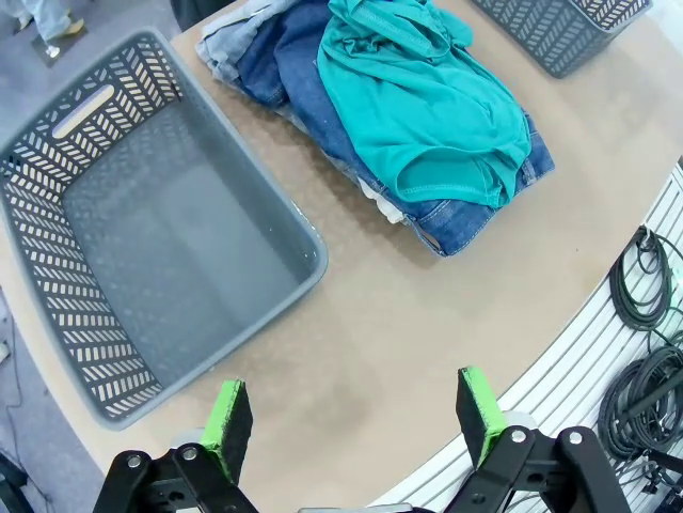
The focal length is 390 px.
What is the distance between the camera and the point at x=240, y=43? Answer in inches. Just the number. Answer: 13.5
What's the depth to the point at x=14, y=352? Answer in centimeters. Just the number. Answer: 114.9
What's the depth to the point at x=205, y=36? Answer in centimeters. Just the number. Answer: 39.4
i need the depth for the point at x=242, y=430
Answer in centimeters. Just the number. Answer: 12.3
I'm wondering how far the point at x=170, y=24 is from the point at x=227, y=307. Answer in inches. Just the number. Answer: 67.2
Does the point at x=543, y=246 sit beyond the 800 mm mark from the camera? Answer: nope
